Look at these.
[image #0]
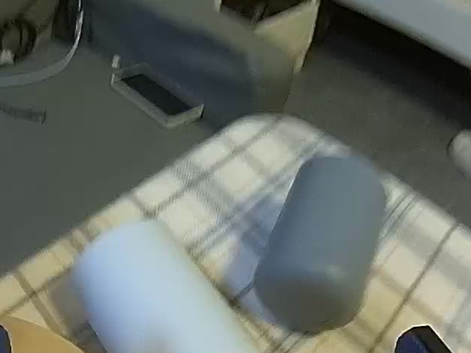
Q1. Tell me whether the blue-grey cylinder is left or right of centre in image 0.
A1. right

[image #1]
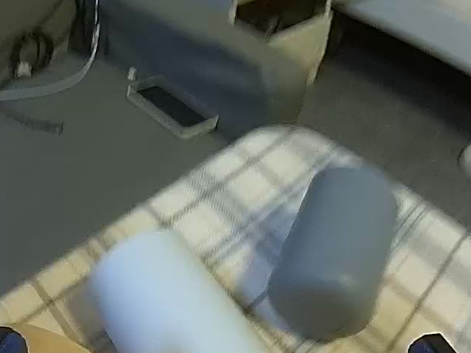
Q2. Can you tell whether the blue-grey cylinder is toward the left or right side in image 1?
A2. right

